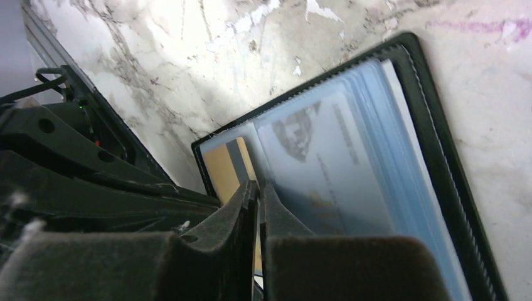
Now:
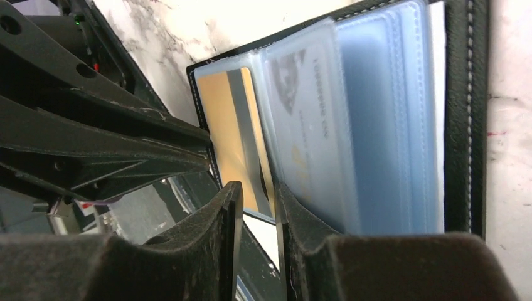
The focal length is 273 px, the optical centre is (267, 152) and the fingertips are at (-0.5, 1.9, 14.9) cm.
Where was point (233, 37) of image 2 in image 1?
[228, 108]
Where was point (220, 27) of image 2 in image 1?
[216, 101]
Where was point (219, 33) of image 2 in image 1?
[215, 106]
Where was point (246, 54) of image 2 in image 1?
[243, 124]
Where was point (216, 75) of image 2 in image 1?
[217, 148]
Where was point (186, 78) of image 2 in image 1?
[187, 148]
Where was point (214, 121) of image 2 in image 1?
[220, 188]
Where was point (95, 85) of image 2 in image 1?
[114, 168]
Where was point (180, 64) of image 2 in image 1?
[181, 135]
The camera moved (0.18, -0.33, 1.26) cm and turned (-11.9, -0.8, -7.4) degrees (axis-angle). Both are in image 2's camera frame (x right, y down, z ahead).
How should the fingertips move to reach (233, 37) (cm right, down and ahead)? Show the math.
Same point in image 1: (228, 108)
Lens distortion: small
Without the rotation = (228, 108) rotated by (11.9, 0.8, 7.4) degrees = (240, 42)
Shift in x = 240 - 233 = 7 px, too small to triangulate
Depth ~ 14.3 cm
Right of the camera = (x - centre x) * depth / focal length = (233 - 267) * 14.3 / 273 = -1.8 cm
Down from the camera = (y - centre y) * depth / focal length = (37 - 152) * 14.3 / 273 = -6.0 cm
From the fingertips = (right, down, depth) - fingertips = (-1.8, -6.0, 14.3) - (-0.5, 1.9, 14.9) = (-1.3, -7.9, -0.6) cm
If I closed now, would that point be between the fingertips? no
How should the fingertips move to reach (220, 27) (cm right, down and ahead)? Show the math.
Same point in image 1: (216, 101)
Lens distortion: small
Without the rotation = (216, 101) rotated by (11.9, 0.8, 7.4) degrees = (228, 33)
Shift in x = 228 - 220 = 8 px, too small to triangulate
Depth ~ 14.8 cm
Right of the camera = (x - centre x) * depth / focal length = (220 - 267) * 14.8 / 273 = -2.5 cm
Down from the camera = (y - centre y) * depth / focal length = (27 - 152) * 14.8 / 273 = -6.8 cm
From the fingertips = (right, down, depth) - fingertips = (-2.5, -6.8, 14.8) - (-0.5, 1.9, 14.9) = (-2.0, -8.7, -0.1) cm
If I closed now, would that point be between the fingertips? no
